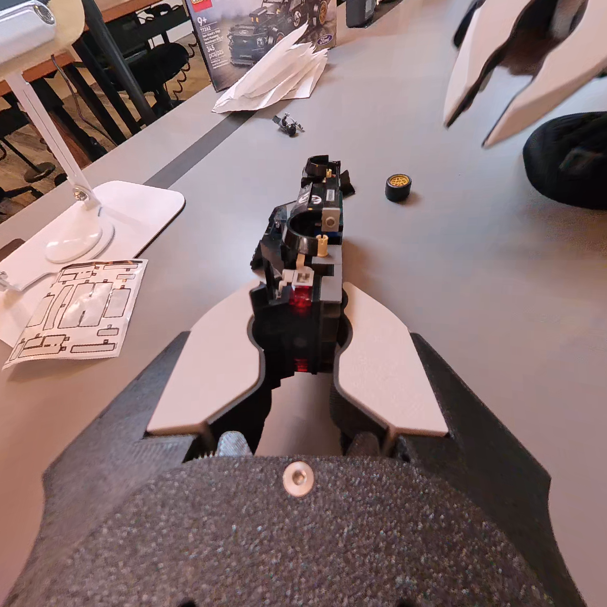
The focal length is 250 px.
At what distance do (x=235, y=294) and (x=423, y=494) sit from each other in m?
0.093

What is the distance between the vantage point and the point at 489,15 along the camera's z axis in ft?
0.474

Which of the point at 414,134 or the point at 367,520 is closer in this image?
the point at 367,520

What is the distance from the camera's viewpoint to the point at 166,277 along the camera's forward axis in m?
0.250

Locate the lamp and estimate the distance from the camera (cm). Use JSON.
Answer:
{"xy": [19, 26], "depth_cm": 18.3}

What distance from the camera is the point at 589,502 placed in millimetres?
123

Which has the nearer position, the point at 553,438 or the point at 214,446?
the point at 214,446

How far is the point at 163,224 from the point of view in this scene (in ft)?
0.955

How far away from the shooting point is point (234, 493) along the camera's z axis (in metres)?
0.047

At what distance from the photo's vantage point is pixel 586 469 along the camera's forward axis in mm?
129

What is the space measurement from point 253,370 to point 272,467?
0.099 ft

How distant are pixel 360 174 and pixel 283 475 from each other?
306 millimetres

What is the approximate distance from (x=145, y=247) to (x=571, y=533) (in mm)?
379

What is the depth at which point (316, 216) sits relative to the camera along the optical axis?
0.419 feet

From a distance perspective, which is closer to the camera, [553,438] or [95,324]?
[553,438]

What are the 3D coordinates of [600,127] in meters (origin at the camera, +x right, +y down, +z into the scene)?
(0.271, -0.160, 0.232)

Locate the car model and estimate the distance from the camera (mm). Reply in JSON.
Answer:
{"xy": [305, 262], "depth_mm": 109}

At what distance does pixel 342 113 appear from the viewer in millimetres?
368

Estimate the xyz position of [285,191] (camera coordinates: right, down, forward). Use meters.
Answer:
(-0.021, -0.129, 0.294)
